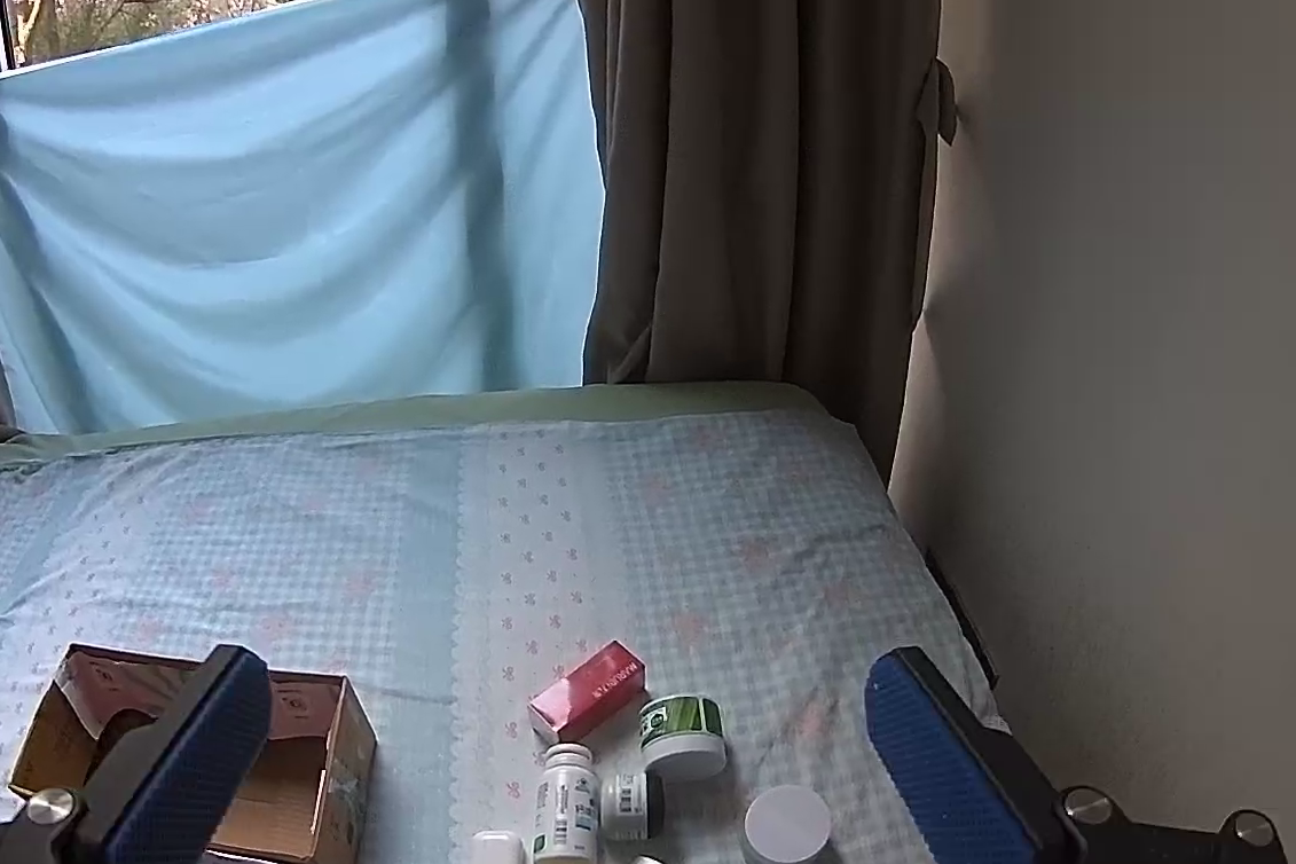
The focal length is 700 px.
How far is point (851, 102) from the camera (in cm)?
80.6
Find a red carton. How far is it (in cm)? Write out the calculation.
Position in the image: (588, 691)
Edge pixels: (536, 735), (638, 658)
Size in pixels = √((638 - 536)² + (735 - 658)²) = 128 px
Actual size ≈ 11.4 cm
Depth = focal length × actual size / size in pixels = 700 × 11.4 / 128 = 62.3 cm
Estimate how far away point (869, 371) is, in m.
0.991
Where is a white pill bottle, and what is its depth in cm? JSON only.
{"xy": [567, 808], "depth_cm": 49.7}
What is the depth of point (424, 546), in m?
0.792
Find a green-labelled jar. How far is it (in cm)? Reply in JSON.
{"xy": [685, 737], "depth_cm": 52.1}
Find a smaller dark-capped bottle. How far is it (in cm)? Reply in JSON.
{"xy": [634, 806], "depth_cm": 49.2}
